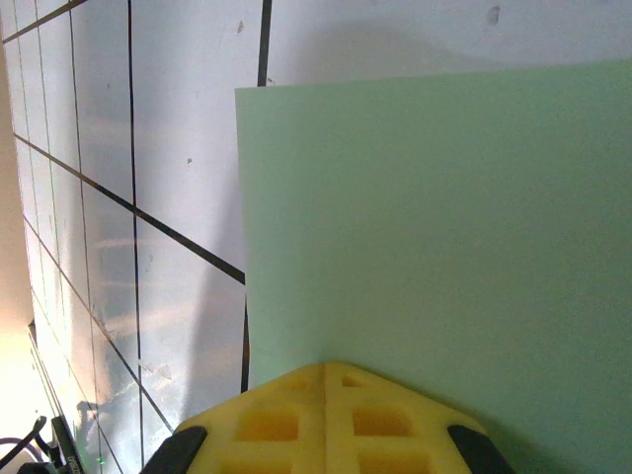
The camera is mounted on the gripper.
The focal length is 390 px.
Question: Please compare the surface at (x=202, y=394) and the surface at (x=341, y=187) and say which is nearer to the camera. Reply in plain English.
Answer: Weighing the surface at (x=202, y=394) against the surface at (x=341, y=187) for camera distance, the nearer is the surface at (x=341, y=187).

Question: Of the surface at (x=53, y=162) and the surface at (x=426, y=20), which has the smaller depth? Reply in plain English.
Answer: Between the surface at (x=53, y=162) and the surface at (x=426, y=20), the one closer to the camera is the surface at (x=426, y=20).

Question: Check: the surface at (x=513, y=262) nearer than 4 cm to camera? True or false?
Answer: False

Question: How much distance separates the camera from the surface at (x=504, y=119)? Reply in plain English.
Answer: The distance between the lens and the surface at (x=504, y=119) is 6.0 cm.

Question: Find the depth of the surface at (x=308, y=145). Reply in plain English.
Answer: The distance from the camera to the surface at (x=308, y=145) is 8.8 cm.

